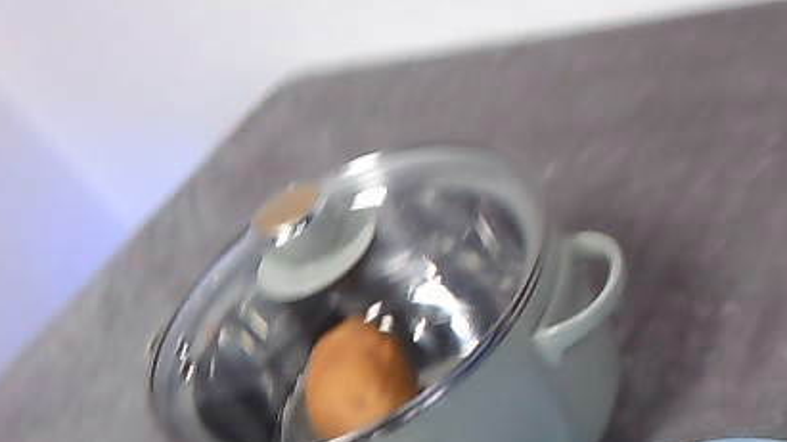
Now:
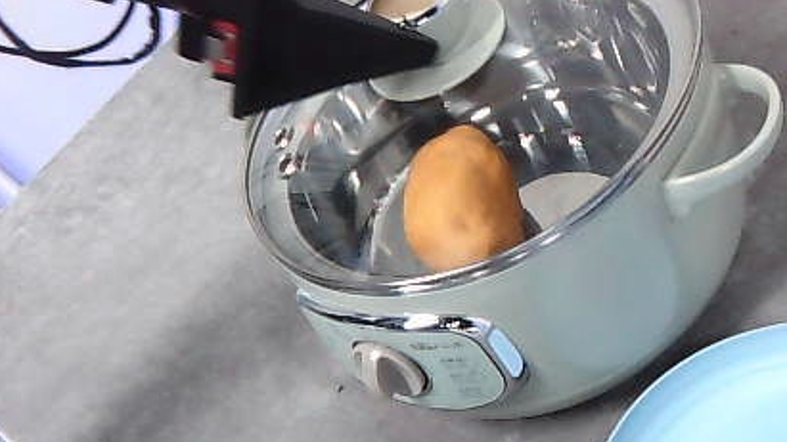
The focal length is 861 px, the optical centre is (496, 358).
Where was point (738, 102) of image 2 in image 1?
[588, 265]
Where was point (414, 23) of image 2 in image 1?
[293, 231]
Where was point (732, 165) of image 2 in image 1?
[588, 313]
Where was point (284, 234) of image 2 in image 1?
[192, 436]
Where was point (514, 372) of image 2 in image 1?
out of view
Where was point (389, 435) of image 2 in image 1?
out of view
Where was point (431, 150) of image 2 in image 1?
[326, 342]
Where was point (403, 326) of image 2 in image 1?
out of view
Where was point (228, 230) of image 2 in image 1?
out of view
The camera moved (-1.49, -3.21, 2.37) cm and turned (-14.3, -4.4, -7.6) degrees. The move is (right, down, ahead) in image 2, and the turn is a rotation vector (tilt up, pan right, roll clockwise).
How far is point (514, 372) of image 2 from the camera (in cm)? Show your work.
Same point in image 1: out of view, so can't triangulate
Estimated depth: about 40.2 cm
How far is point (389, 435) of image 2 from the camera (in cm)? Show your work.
Same point in image 1: out of view, so can't triangulate
Estimated depth: about 50.8 cm
